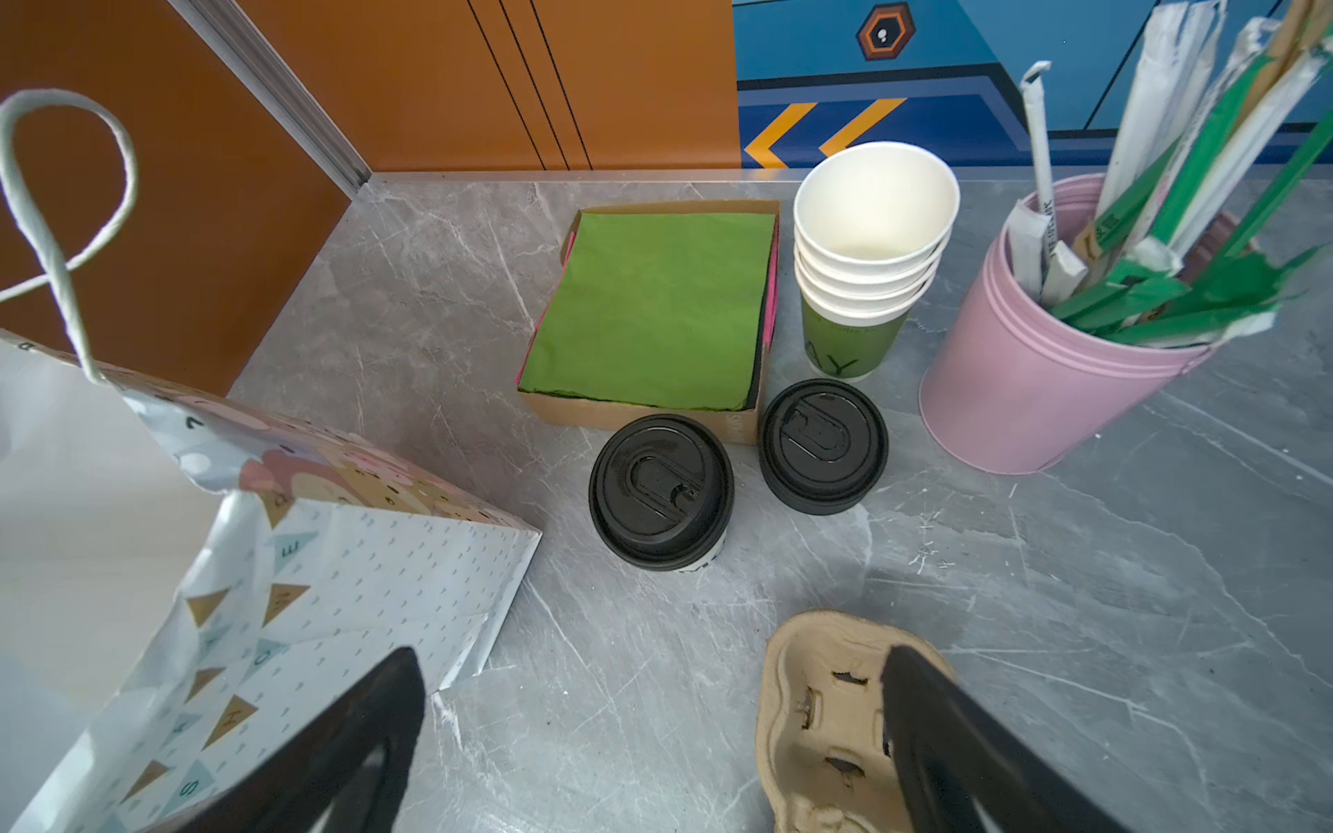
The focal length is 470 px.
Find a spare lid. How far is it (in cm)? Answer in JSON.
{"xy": [823, 448], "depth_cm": 33.1}
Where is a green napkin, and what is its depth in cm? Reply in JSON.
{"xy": [648, 310], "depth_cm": 42.9}
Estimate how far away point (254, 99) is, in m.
0.62
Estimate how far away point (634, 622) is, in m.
0.36
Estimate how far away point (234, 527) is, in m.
0.16
